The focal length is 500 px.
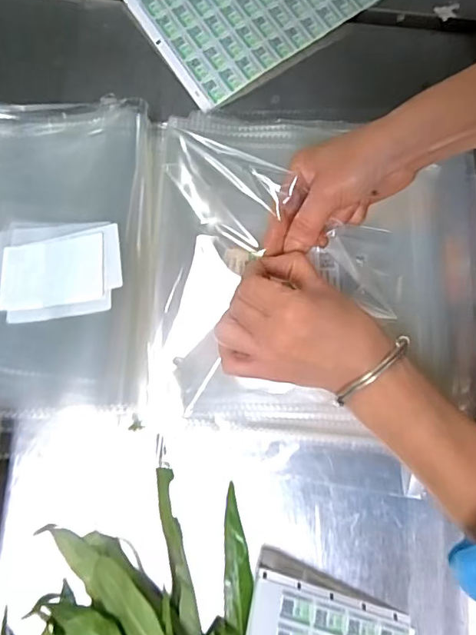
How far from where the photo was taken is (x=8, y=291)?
1.338ft

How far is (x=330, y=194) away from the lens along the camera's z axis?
1.136ft

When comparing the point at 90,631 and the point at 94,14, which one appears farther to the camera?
the point at 94,14

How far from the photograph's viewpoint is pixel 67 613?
41.6 centimetres

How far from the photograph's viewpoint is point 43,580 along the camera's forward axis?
0.439m

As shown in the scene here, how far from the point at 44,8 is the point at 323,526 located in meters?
0.568

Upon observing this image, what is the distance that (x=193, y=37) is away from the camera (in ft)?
1.537

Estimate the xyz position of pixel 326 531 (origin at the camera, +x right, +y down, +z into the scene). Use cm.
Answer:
(7.2, 17.1, 45.0)

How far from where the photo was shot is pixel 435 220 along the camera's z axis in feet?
1.566

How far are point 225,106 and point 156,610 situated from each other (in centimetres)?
43.5

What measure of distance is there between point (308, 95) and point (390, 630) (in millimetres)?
462

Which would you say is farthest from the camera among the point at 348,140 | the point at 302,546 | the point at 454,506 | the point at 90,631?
the point at 302,546

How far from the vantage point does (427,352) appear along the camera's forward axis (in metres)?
0.449

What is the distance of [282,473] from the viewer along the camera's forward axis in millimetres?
443

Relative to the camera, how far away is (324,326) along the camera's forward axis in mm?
318

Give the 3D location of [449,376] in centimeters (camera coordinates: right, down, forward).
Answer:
(18.1, 4.5, 44.9)

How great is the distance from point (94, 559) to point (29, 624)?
6.9 centimetres

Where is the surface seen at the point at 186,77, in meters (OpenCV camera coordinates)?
(-0.052, -0.243, 0.469)

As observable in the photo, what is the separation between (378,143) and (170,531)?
0.346m

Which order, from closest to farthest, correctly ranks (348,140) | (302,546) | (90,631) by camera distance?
(348,140)
(90,631)
(302,546)

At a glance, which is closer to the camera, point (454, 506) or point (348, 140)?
point (454, 506)

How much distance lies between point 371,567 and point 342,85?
435 mm
